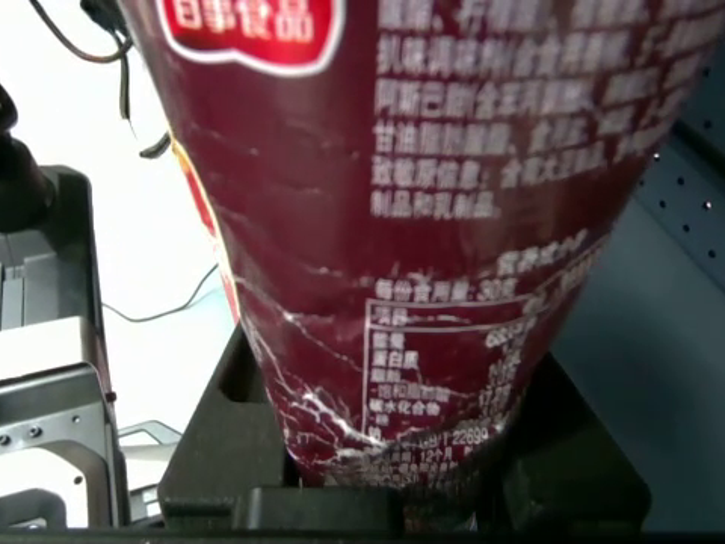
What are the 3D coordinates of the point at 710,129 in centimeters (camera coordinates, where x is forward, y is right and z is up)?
(35.1, 23.8, 9.8)

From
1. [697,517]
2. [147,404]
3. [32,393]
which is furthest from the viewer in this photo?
[147,404]

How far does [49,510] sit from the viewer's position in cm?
37.5

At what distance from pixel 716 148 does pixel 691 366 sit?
15.0 centimetres

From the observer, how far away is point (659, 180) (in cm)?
38.0

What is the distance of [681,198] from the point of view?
1.199 ft

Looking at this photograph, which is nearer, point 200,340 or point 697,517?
point 697,517

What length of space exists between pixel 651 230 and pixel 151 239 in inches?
54.56

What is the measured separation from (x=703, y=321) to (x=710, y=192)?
0.087m

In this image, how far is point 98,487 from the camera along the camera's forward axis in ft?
1.277

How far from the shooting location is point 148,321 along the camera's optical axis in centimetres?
131.8

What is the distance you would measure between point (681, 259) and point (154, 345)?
1.212 metres

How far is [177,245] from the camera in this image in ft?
4.798

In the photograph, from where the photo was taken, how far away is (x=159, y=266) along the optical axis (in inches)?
56.27

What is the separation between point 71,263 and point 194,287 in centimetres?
92.8

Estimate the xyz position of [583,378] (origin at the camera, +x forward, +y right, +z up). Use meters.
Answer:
(0.320, 0.139, -0.067)

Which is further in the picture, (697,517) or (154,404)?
(154,404)

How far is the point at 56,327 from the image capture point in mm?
447

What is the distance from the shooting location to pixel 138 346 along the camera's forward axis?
1271 millimetres

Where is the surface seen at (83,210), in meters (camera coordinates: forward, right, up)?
(0.525, -0.308, 0.067)

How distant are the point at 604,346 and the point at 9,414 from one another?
48.8 centimetres

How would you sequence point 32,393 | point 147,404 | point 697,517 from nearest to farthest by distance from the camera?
1. point 697,517
2. point 32,393
3. point 147,404

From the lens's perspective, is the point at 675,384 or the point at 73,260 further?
the point at 73,260
